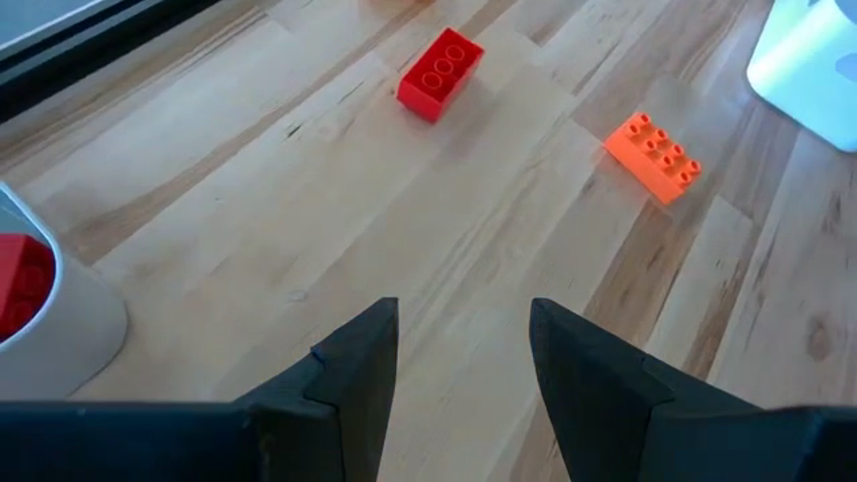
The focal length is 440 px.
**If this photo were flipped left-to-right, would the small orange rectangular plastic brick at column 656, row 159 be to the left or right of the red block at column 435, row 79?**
left

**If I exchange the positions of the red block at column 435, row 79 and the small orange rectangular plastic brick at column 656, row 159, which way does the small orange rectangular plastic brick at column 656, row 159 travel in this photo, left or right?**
left

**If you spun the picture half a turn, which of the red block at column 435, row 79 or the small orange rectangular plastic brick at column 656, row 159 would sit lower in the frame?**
the red block

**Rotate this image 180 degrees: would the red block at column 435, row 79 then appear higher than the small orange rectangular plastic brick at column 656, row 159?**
no

